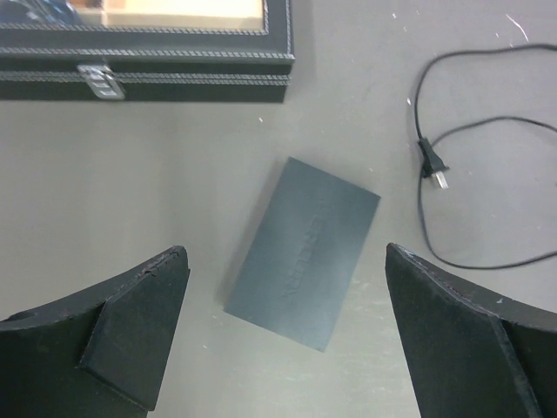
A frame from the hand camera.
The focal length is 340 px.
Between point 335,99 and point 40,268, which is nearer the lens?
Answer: point 40,268
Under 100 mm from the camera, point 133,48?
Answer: No
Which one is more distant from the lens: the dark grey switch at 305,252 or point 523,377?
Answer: dark grey switch at 305,252
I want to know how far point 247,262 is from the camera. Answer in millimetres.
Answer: 310
